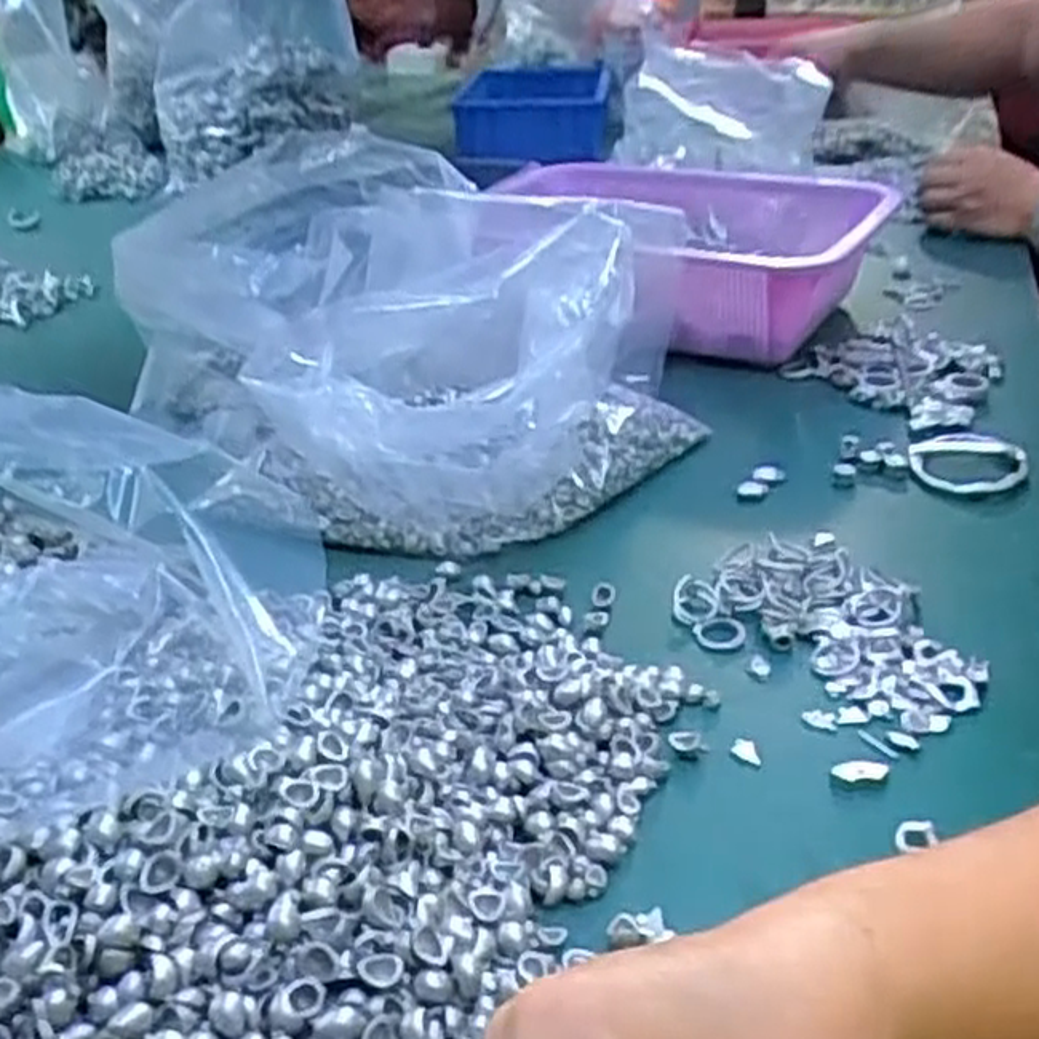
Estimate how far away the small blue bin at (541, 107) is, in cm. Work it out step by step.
Endpoints: (453, 116), (609, 110)
Physical span: about 17.2 cm
Span in pixels = sqrt((609 - 453)^2 + (116 - 110)^2) = 156 px
Focal length: about 1110 px
Depth = focal length * physical span / span in pixels = 1110 * 17.2 / 156 = 122.4 cm
